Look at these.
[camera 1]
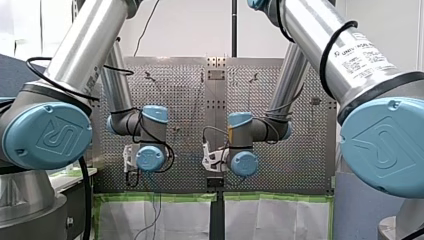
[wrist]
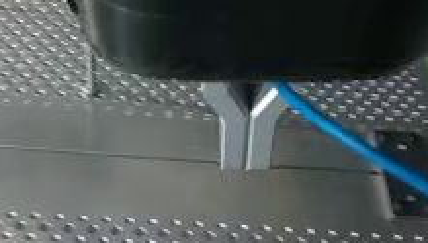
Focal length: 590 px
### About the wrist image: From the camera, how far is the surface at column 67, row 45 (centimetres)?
I'd say 63.7 cm.

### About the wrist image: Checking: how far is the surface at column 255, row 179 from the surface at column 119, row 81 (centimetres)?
Just about 17.6 cm.

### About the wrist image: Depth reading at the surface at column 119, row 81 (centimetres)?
About 61.5 cm from the camera.

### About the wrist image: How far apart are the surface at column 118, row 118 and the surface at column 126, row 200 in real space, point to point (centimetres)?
Roughly 9.7 cm.

